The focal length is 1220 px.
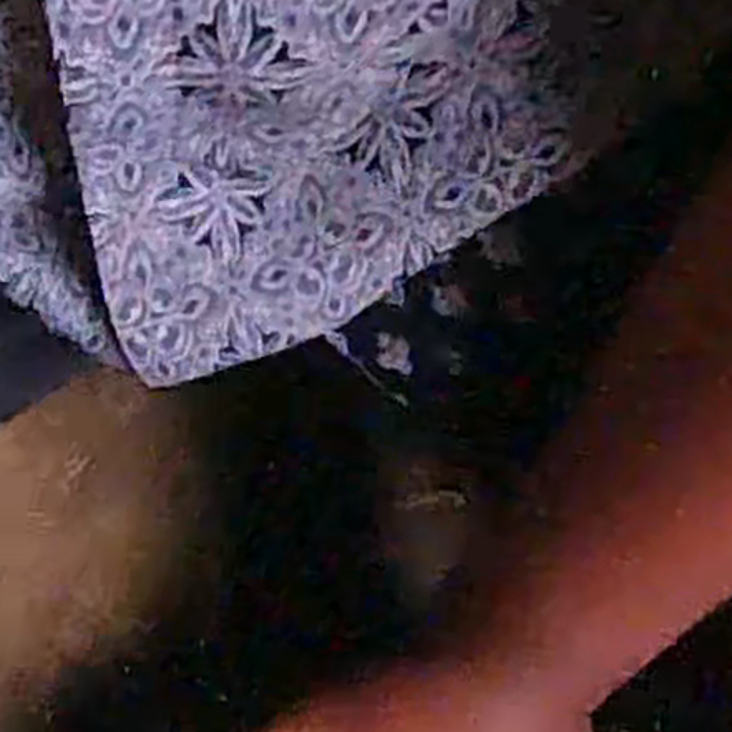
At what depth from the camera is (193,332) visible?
309 millimetres

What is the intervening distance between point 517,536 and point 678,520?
55 mm

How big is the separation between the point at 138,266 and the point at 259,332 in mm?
35

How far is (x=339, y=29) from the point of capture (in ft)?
0.826

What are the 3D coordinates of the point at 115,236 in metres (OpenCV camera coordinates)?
(-0.063, -0.033, 0.303)

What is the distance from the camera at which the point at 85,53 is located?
25.4 centimetres

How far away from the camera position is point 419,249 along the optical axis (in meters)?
0.306

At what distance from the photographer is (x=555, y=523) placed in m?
0.341

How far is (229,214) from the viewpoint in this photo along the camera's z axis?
0.311 m

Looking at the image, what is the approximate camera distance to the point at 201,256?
1.014ft

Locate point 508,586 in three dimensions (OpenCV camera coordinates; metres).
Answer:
(0.040, 0.063, 0.349)

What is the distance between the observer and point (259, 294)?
308 millimetres

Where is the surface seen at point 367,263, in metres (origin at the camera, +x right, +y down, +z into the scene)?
(0.000, -0.026, 0.307)

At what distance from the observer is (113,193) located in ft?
0.980

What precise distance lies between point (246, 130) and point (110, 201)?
0.132 ft
